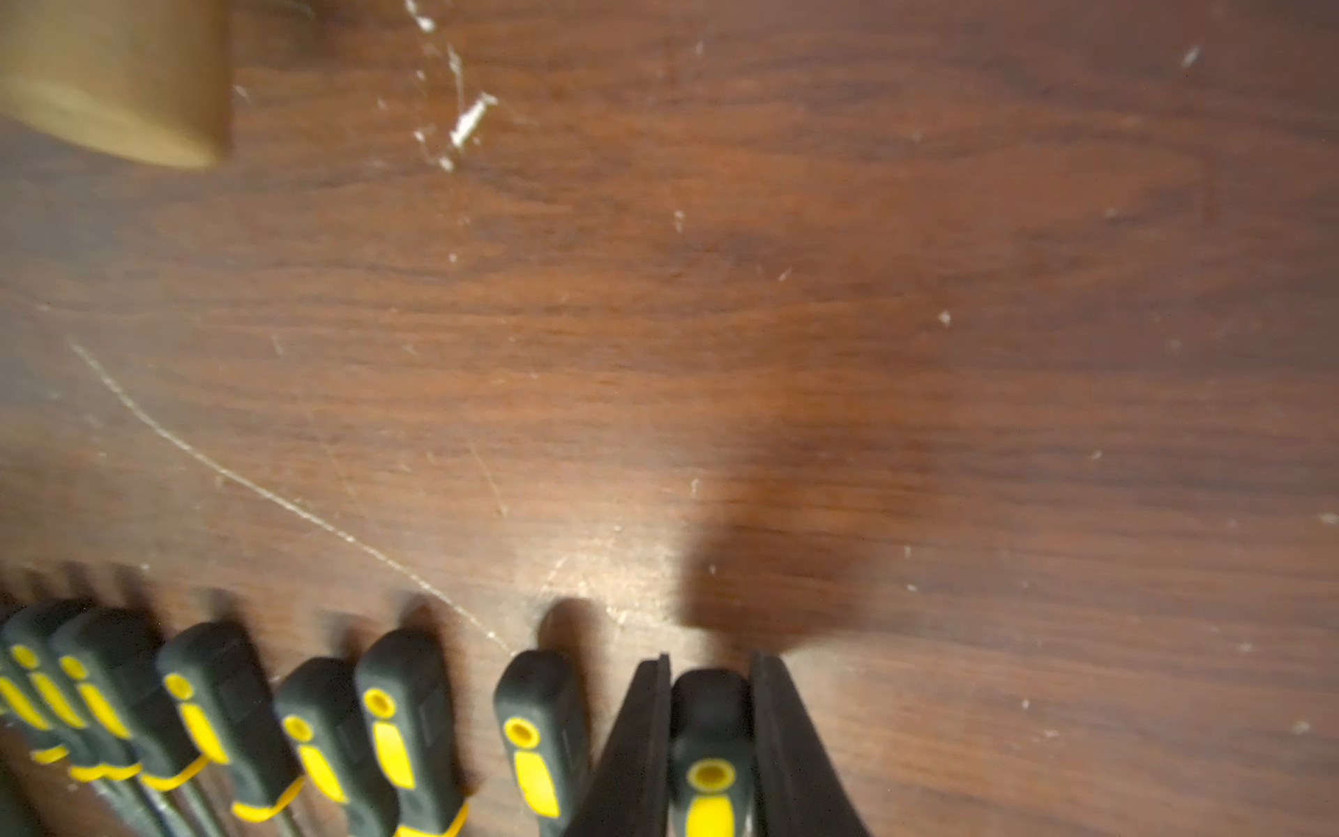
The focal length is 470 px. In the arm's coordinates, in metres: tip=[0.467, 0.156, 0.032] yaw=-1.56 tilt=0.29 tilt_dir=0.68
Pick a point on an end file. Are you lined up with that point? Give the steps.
End file: at (710, 762)
Where the gripper would land: (710, 693)
Gap right in the picture ≈ 0.002 m
Gap up in the picture ≈ 0.004 m
Picture right, in the arm's axes = (cos(yaw), sin(yaw)) = (cos(-1.56), sin(-1.56)) = (0.011, -1.000)
Picture up, in the arm's axes = (-sin(yaw), cos(yaw)) = (1.000, 0.011)
Move = gap right × picture right + gap up × picture up = 0.002 × (0.011, -1.000) + 0.004 × (1.000, 0.011) = (0.004, -0.002) m
New position = tip + move = (0.467, 0.156) + (0.004, -0.002) = (0.471, 0.154) m
Length of the move = √(0.004² + (-0.002)²) = 0.004 m
Lined up (within 0.02 m)? 0.004 < 0.02, so yes
